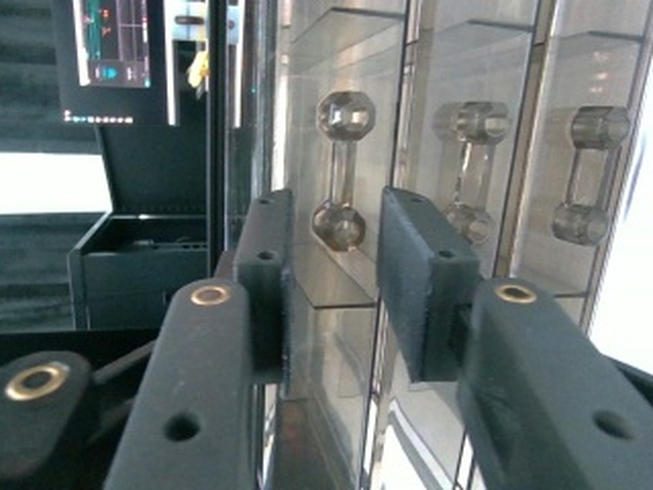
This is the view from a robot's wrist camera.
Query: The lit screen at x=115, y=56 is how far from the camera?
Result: About 1222 mm
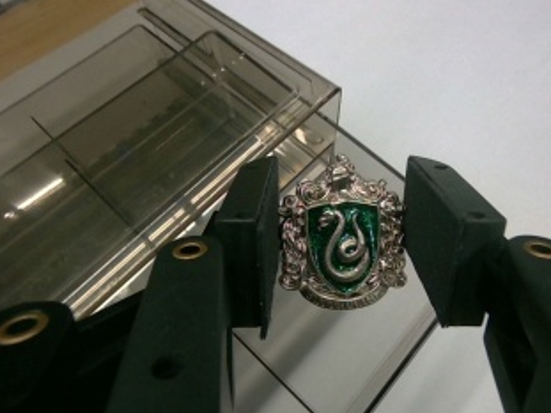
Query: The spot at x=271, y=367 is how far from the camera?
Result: About 196 mm
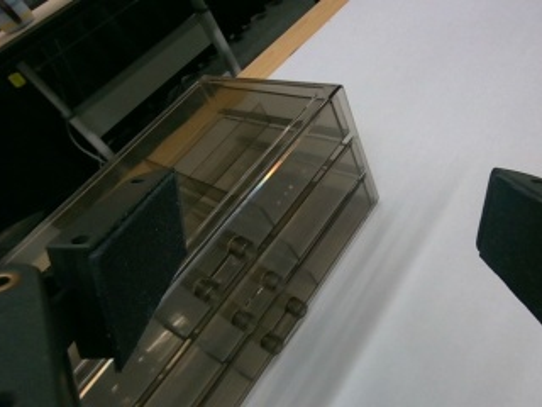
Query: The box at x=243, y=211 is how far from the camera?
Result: About 186 mm
